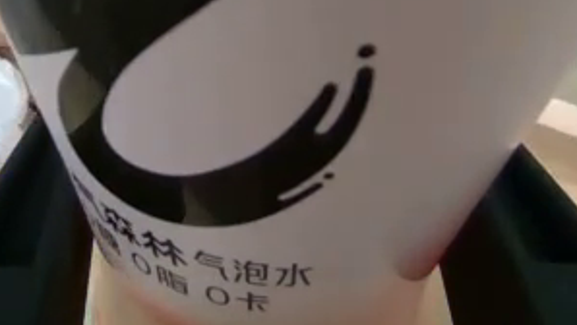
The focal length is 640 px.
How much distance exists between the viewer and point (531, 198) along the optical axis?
0.321 ft

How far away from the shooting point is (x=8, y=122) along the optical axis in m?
0.41

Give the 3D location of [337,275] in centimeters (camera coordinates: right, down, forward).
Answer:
(0.6, 1.4, 8.1)

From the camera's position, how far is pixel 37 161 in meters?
0.10

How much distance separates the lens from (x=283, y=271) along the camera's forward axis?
78mm

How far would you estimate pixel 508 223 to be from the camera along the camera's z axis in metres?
0.09

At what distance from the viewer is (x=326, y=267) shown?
0.08m

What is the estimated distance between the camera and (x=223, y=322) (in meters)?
0.09

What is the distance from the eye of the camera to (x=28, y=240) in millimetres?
84

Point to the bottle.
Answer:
(272,43)

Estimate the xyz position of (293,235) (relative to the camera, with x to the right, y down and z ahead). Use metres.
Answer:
(0.000, 0.008, 0.074)
